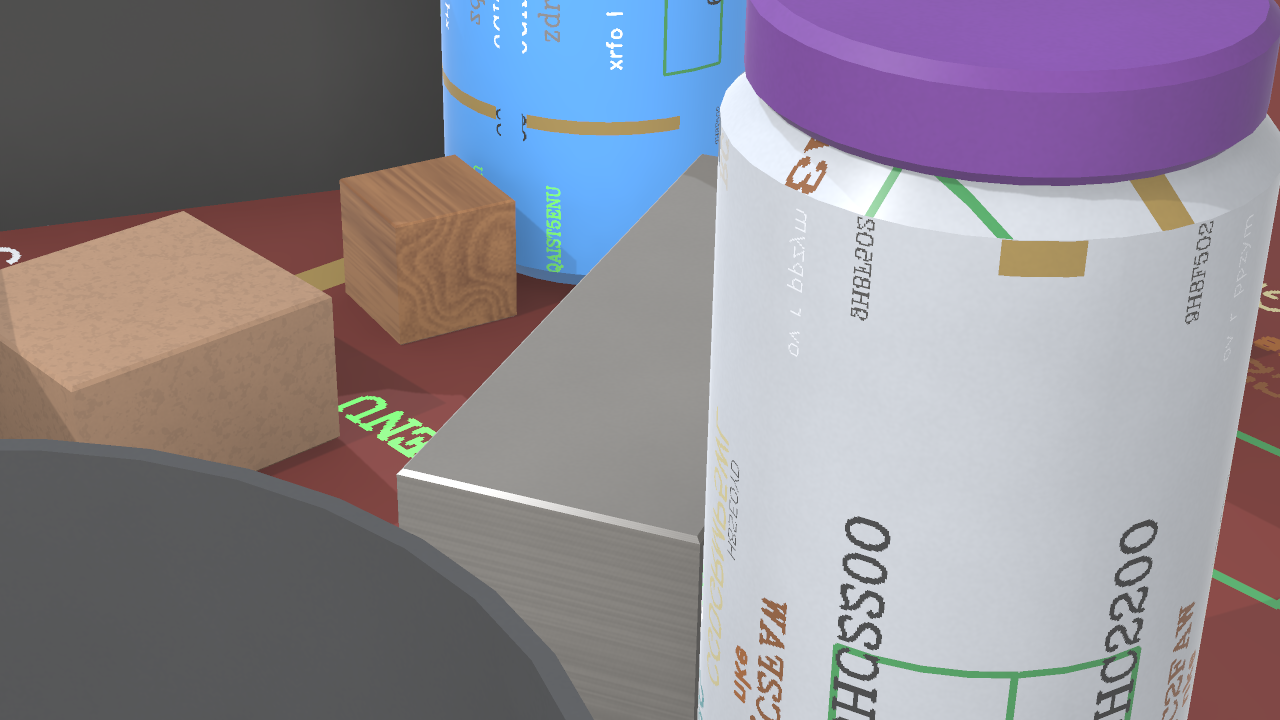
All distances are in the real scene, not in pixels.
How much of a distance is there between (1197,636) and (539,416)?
0.401ft

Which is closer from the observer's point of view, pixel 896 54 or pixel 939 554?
pixel 896 54

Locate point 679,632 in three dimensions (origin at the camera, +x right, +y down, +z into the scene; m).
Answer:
(0.007, 0.045, 0.357)

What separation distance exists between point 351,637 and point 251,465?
0.185m

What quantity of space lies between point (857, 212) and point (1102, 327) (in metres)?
0.034

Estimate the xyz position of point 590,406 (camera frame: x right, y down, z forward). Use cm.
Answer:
(-0.9, 0.8, 38.4)

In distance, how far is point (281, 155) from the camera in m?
0.586

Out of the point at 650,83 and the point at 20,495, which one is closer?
the point at 20,495

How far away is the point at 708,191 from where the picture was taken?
466 millimetres

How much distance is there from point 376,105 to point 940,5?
331mm

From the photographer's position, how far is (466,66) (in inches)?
20.90

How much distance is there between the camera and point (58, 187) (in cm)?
57.0

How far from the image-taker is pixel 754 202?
0.284m

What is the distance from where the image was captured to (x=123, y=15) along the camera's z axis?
55.4 centimetres

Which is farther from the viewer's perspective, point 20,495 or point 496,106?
point 496,106

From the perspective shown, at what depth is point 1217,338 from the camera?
0.924 feet

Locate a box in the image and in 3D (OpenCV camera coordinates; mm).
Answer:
(167, 348), at (-96, -2, 439)

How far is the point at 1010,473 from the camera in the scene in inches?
10.99
